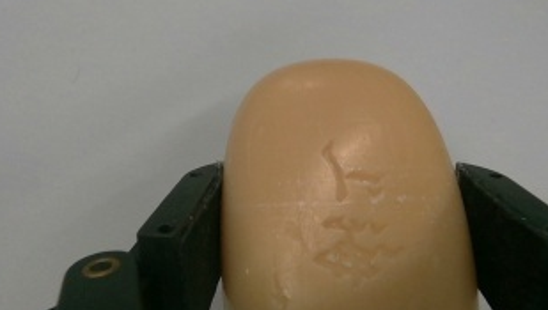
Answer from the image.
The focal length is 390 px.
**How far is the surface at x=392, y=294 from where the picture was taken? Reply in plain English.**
In this image, the depth of the surface at x=392, y=294 is roughly 0.071 m.

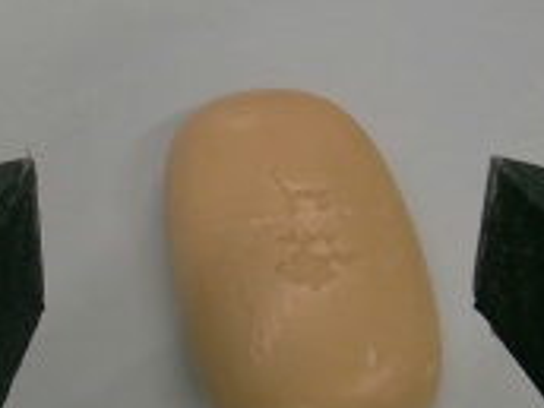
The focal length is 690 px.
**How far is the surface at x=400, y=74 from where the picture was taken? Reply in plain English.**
In this image, the depth of the surface at x=400, y=74 is roughly 0.211 m.

